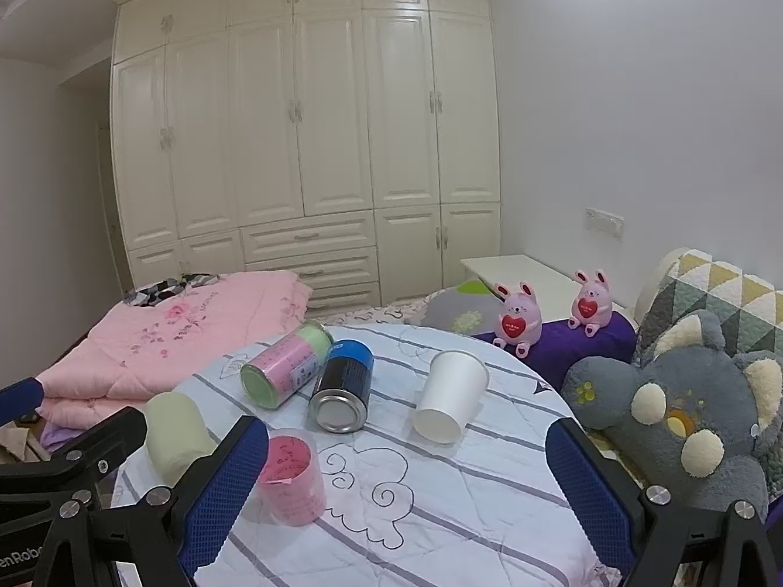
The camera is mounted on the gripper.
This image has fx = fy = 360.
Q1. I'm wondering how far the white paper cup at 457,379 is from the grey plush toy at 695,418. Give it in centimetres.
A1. about 54.9 centimetres

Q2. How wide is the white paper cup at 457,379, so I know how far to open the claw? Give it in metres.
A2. about 0.061 metres

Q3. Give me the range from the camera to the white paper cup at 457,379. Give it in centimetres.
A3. about 37.4 centimetres

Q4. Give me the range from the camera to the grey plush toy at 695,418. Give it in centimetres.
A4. about 51.8 centimetres

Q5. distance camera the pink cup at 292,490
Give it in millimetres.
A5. about 247 millimetres

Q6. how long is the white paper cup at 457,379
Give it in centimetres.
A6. about 10.3 centimetres

